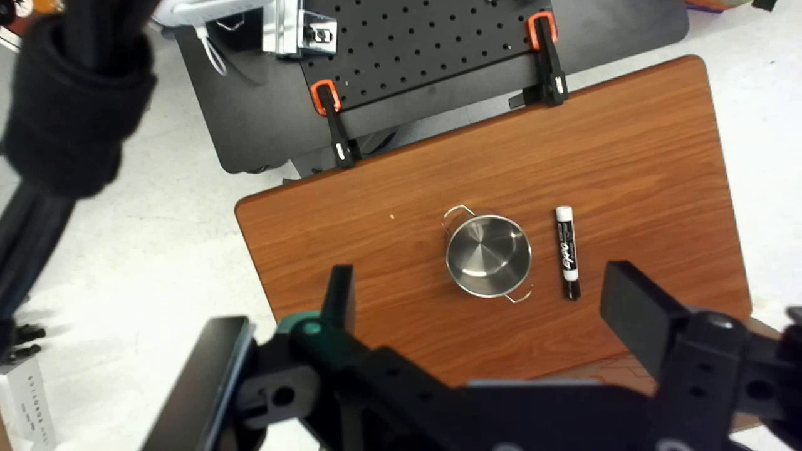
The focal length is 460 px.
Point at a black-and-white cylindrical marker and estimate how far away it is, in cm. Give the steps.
Position in the image: (566, 247)
Edge pixels: (562, 206), (572, 300)
Size in the image = √((572 - 562)² + (300 - 206)²) = 95 px
Physical size ≈ 12.4 cm
Depth = focal length × physical size / size in the image = 460 × 12.4 / 95 = 60.0 cm
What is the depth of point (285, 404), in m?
0.105
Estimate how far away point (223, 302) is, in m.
1.533
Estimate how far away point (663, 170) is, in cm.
57.2
